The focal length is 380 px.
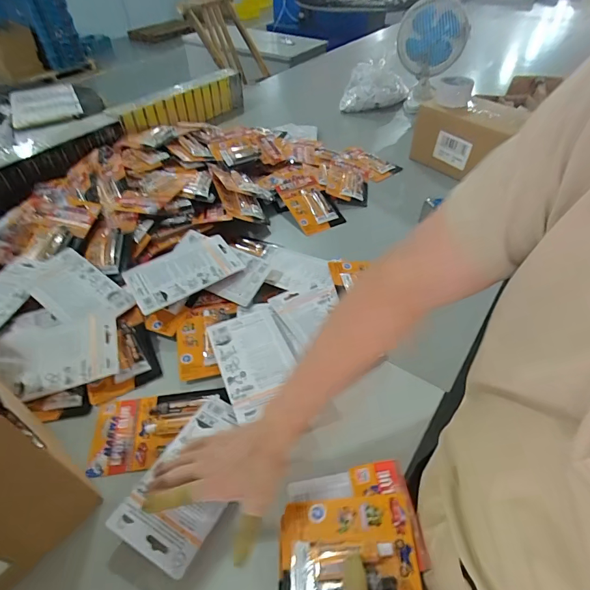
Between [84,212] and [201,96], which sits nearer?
[84,212]

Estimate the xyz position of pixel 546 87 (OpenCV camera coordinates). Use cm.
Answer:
(79.1, -65.4, 119.8)

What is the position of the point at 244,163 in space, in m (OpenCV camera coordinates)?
(-0.129, -0.337, 0.972)

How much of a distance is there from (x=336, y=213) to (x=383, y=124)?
1.914 feet

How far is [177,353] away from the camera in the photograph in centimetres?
62.3

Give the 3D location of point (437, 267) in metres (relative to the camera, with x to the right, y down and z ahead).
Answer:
(0.122, -0.024, 0.323)

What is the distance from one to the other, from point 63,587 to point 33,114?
144.7cm

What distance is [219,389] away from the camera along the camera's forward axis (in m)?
0.59

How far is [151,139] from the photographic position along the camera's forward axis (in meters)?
0.93

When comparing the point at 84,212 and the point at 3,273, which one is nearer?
the point at 3,273

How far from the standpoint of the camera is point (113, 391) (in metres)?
0.58

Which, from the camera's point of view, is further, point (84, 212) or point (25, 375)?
point (84, 212)

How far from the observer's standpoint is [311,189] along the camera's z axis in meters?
0.91

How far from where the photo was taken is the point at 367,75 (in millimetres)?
1254

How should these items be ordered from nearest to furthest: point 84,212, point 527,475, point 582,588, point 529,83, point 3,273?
1. point 582,588
2. point 527,475
3. point 3,273
4. point 84,212
5. point 529,83

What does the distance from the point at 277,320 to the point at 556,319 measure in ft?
1.53

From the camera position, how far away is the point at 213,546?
457 mm

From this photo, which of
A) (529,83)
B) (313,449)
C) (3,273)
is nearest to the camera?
(313,449)

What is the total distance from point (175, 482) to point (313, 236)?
568 mm

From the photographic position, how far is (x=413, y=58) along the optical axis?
117.9 centimetres

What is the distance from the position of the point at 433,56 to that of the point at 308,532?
4.243ft

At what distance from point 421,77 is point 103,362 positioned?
124.9 cm

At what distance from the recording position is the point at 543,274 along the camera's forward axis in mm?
230
